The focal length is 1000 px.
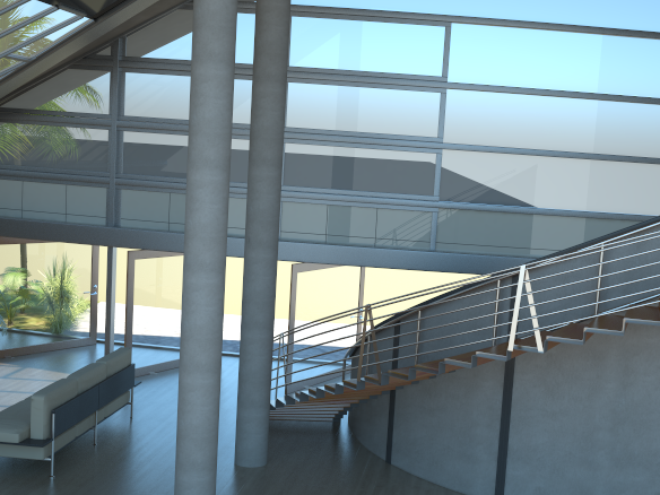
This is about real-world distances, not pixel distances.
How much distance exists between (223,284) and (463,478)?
375 centimetres

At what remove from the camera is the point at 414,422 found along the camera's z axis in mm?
11555

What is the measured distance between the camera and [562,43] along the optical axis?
14.8 m

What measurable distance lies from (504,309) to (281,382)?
6.07 meters

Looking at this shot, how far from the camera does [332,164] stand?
49.9 ft

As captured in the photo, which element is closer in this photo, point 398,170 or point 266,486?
point 266,486

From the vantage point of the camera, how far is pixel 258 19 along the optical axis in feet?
36.7

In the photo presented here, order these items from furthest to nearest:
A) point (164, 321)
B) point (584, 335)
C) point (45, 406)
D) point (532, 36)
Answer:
1. point (164, 321)
2. point (532, 36)
3. point (45, 406)
4. point (584, 335)

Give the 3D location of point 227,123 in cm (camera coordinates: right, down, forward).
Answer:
(-90, -109, 904)

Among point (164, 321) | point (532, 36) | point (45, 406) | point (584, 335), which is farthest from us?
point (164, 321)

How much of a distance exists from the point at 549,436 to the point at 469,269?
4855mm

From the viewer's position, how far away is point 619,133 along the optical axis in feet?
49.0

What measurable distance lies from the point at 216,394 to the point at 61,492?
2455mm

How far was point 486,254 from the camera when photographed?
48.9ft

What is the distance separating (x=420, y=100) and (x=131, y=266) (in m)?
5.01

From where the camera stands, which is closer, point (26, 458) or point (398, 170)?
point (26, 458)

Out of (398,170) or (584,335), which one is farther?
(398,170)

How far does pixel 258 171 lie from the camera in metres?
11.3

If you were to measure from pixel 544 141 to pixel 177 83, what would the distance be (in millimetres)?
5607

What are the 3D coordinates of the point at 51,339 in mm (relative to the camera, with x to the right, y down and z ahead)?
(-4658, 1557, 17285)

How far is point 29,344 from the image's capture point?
17.0 meters

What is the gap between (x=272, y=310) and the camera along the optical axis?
11554 mm

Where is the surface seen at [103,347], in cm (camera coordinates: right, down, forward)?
(-392, 175, 1779)
